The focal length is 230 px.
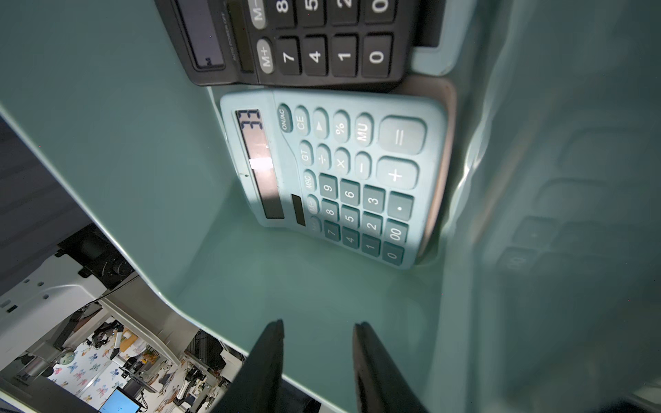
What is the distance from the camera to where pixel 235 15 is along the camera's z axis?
0.409ft

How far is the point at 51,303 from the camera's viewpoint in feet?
0.946

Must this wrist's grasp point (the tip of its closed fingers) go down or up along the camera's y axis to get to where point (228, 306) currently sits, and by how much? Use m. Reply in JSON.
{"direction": "down", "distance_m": 0.020}

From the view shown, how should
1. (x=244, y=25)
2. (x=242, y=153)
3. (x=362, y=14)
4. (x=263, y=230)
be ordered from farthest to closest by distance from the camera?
(x=263, y=230), (x=242, y=153), (x=244, y=25), (x=362, y=14)

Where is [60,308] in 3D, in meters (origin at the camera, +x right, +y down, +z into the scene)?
(-0.332, 0.127, 0.296)

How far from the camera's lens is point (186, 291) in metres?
0.175

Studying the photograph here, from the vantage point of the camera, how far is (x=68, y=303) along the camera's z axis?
300mm

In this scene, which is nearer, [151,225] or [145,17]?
[145,17]

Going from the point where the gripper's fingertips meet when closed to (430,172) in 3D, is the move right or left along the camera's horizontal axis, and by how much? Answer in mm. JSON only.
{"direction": "right", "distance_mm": 61}

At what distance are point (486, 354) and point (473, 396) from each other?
0.023 m

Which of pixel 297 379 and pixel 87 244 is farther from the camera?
pixel 87 244

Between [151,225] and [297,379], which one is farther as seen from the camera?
[151,225]

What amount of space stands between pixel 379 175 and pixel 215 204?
14.3 cm

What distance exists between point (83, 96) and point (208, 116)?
7.3cm

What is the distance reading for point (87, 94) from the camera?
11.8 centimetres

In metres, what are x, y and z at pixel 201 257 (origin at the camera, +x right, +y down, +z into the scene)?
(-0.099, 0.043, 0.193)

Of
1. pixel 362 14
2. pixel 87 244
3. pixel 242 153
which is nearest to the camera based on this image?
pixel 362 14

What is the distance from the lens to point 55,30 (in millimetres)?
105

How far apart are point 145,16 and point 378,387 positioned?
19.8cm

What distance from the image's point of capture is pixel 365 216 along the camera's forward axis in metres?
0.167

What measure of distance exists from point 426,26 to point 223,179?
6.96 inches

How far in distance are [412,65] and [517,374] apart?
0.167 metres

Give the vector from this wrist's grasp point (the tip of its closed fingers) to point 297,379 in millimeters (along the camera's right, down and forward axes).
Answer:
(-14, 47, 42)

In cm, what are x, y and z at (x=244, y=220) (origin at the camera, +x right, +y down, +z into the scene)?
(-7.2, 1.6, 22.2)

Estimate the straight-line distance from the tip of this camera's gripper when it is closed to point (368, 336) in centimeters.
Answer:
2.0

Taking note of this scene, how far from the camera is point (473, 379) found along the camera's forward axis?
134 millimetres

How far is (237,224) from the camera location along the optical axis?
21.9cm
